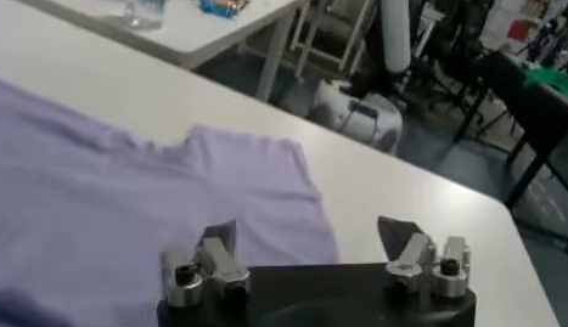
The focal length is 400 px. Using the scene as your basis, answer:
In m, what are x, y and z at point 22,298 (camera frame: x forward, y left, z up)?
(0.282, 0.174, -0.090)

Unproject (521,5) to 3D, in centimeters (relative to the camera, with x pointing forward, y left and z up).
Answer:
(431.7, -266.9, 178.0)

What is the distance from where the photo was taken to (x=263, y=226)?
0.412 m

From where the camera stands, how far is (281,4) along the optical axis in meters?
1.416

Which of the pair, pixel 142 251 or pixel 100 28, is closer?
pixel 142 251

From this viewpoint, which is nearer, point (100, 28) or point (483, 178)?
point (100, 28)

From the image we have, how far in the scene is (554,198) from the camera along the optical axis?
2.720m

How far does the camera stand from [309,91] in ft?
9.748

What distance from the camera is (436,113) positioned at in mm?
3559

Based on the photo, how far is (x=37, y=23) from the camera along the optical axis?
65.4cm

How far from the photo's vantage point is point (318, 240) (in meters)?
0.418

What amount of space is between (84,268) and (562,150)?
2371 millimetres

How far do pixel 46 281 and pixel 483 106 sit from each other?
432.9cm

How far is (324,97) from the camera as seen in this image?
2336 millimetres

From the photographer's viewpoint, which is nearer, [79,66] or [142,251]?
[142,251]

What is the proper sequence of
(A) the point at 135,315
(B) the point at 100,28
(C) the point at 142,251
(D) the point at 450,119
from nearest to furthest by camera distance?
(A) the point at 135,315, (C) the point at 142,251, (B) the point at 100,28, (D) the point at 450,119

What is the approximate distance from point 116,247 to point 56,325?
0.253 feet

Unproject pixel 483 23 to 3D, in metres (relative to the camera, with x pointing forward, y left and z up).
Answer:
(3.541, -1.825, 1.278)

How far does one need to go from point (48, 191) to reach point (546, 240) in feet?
8.474

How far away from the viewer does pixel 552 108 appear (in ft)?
6.251

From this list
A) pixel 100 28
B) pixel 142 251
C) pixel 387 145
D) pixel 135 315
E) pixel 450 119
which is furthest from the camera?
pixel 450 119

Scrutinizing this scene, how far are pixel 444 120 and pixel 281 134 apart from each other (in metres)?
3.204

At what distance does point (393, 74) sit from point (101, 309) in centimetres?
225.2
